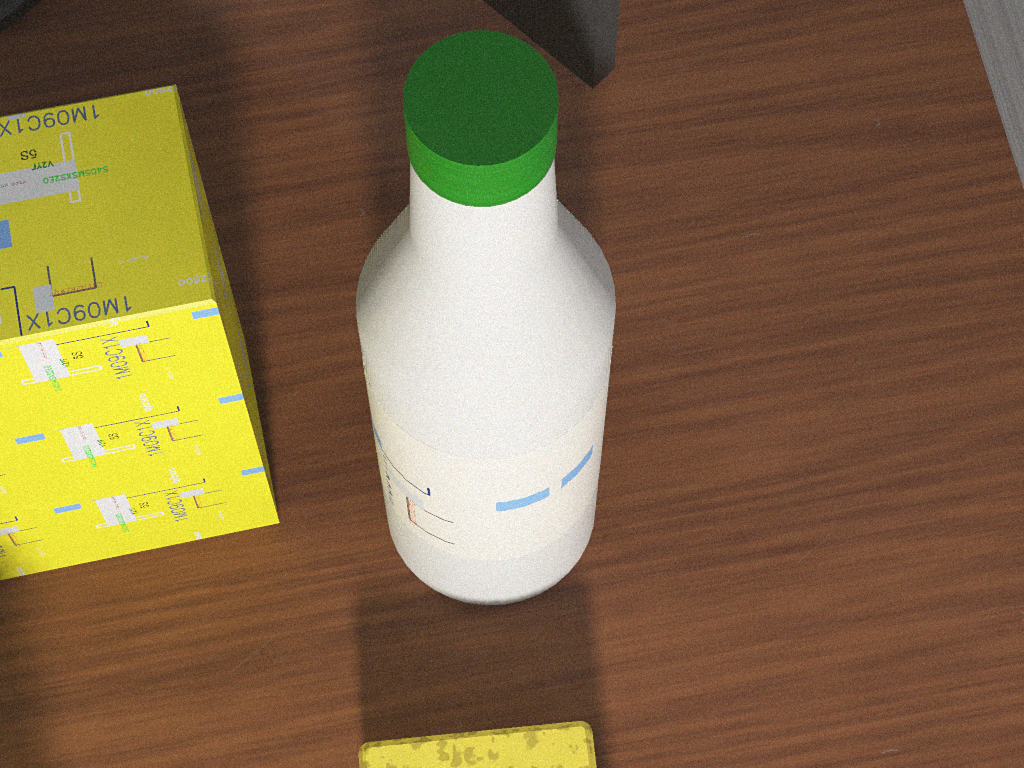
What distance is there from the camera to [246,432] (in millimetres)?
577

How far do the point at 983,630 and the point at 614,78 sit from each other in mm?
205

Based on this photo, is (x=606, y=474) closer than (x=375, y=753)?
No

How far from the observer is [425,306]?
485 mm

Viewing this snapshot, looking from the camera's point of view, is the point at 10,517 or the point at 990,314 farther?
the point at 990,314

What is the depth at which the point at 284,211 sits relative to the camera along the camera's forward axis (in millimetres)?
682

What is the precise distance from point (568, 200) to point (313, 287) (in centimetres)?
8.2

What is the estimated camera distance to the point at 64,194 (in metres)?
0.515

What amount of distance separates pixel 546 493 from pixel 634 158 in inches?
6.45

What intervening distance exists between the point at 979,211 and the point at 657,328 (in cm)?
10.6

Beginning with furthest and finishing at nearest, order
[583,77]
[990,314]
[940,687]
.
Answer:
[990,314], [940,687], [583,77]

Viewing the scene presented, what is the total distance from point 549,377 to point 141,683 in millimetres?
187

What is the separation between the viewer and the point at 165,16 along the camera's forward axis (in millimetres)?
709

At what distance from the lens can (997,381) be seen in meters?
0.660

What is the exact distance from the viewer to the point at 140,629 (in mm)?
631

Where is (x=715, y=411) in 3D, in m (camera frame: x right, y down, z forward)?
(0.059, 0.008, 0.656)

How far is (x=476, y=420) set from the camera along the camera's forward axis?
506 millimetres

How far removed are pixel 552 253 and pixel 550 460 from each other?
7.6cm

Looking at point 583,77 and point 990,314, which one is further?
point 990,314

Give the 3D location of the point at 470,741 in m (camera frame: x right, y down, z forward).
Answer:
(-0.011, 0.094, 0.592)

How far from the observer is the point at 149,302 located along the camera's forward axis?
504 millimetres

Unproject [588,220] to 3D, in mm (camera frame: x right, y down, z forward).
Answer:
(23, -50, 681)

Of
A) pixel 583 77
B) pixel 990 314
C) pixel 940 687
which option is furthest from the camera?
pixel 990 314
